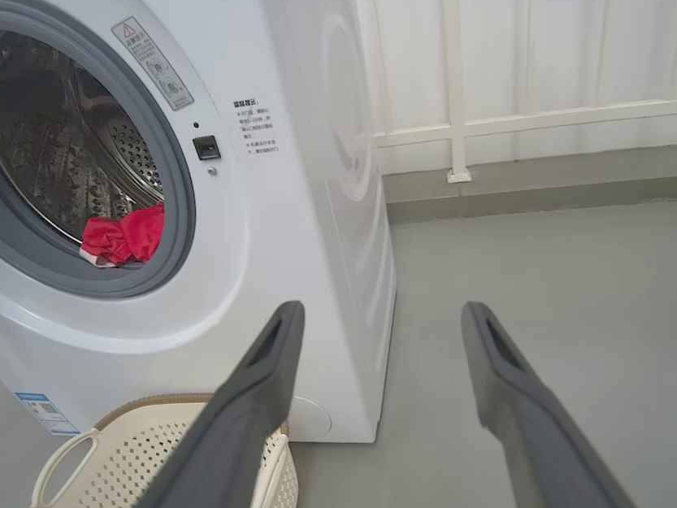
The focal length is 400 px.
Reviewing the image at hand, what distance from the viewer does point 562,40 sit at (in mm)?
1125

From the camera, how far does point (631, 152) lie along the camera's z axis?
1.241 m

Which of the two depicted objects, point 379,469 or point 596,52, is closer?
point 379,469

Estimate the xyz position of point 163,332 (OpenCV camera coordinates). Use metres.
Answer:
(-0.239, 0.108, 0.553)

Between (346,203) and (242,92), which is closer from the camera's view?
(242,92)

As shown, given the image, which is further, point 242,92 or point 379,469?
point 379,469

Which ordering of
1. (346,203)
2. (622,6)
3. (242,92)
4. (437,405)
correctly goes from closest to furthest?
(242,92), (346,203), (437,405), (622,6)

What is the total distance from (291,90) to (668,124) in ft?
4.600

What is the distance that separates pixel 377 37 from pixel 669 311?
3.597ft

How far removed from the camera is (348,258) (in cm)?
50.1

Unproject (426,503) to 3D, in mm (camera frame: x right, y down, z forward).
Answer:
(119, 344, 512)

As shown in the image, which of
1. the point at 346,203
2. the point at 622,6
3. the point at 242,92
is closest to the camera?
the point at 242,92

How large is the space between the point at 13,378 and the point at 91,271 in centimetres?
27.4

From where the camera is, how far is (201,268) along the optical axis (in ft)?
1.606

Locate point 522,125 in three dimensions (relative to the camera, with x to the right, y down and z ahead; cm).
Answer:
(57.7, -40.4, 122.9)

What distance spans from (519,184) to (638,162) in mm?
367

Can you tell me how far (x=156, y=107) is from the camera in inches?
15.74

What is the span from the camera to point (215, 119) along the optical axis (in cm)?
39.3

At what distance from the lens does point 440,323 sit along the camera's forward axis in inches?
32.91

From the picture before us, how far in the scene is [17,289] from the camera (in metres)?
0.566

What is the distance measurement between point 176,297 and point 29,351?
11.11 inches

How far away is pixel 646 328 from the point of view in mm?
692

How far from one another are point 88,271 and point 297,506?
1.436 ft
